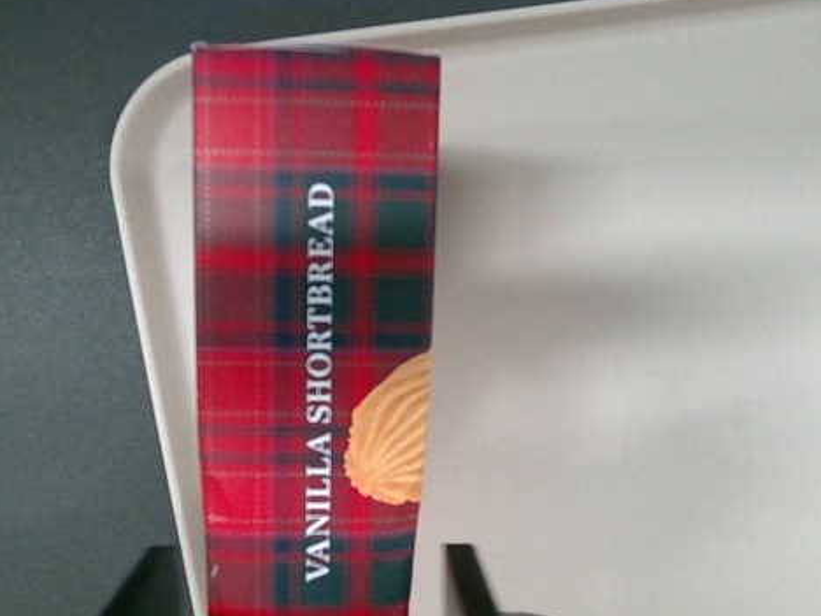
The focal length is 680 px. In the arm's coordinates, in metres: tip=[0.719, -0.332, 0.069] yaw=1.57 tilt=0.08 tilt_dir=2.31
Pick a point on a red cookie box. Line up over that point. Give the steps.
Red cookie box: at (313, 411)
Spot straight below the gripper: (305, 565)
Gap right in the picture ≈ 0.002 m
Gap up in the picture ≈ 0.046 m
Picture right, in the arm's axes = (cos(yaw), sin(yaw)) = (cos(1.57), sin(1.57)) = (0.001, 1.000)
Picture up, in the arm's axes = (-sin(yaw), cos(yaw)) = (-1.000, 0.001)
Move = gap right × picture right + gap up × picture up = 0.002 × (0.001, 1.000) + 0.046 × (-1.000, 0.001) = (-0.046, 0.002) m
New position = tip + move = (0.719, -0.332) + (-0.046, 0.002) = (0.673, -0.330) m
Length of the move = √((-0.046)² + 0.002²) = 0.046 m
Lined up already (within 0.02 m)? 0.046 ≥ 0.02, so no
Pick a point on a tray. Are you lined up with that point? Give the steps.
Tray: at (667, 358)
Spot straight below the gripper: (305, 565)
Gap right in the picture ≈ 0.121 m
Gap up in the picture ≈ 0.039 m
Picture right, in the arm's axes = (cos(yaw), sin(yaw)) = (cos(1.57), sin(1.57)) = (0.001, 1.000)
Picture up, in the arm's axes = (-sin(yaw), cos(yaw)) = (-1.000, 0.001)
Move = gap right × picture right + gap up × picture up = 0.121 × (0.001, 1.000) + 0.039 × (-1.000, 0.001) = (-0.039, 0.121) m
New position = tip + move = (0.719, -0.332) + (-0.039, 0.121) = (0.680, -0.211) m
Length of the move = √((-0.039)² + 0.121²) = 0.127 m
Lined up (within 0.02 m)? 0.127 ≥ 0.02, so no
